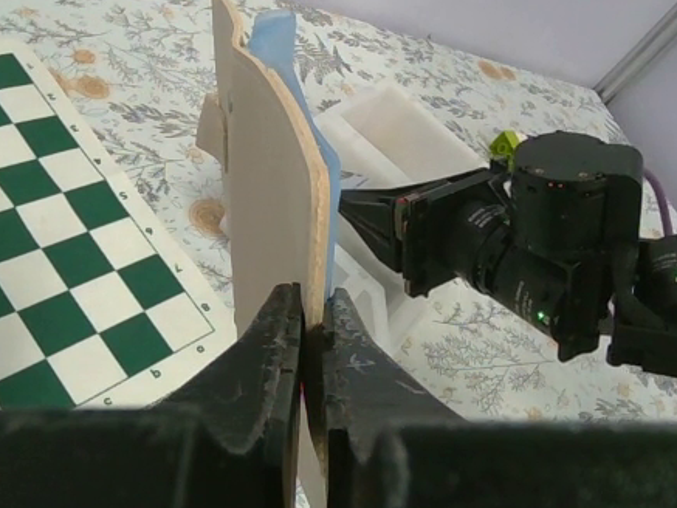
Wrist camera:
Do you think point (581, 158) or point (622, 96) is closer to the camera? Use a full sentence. When point (581, 158) and point (622, 96) are compared by distance to the camera, the closer is point (581, 158).
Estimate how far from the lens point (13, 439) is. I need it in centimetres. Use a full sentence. From the lens, point (13, 439) is about 3.3 centimetres away.
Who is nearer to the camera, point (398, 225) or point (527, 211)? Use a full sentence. Of point (398, 225) and point (527, 211), the shallower in depth is point (527, 211).
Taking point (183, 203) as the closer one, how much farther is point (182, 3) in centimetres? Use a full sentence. Point (182, 3) is farther from the camera than point (183, 203) by 16.3 centimetres.
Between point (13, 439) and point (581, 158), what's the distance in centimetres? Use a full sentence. As the crow flies, point (13, 439) to point (581, 158) is 36.6 centimetres.
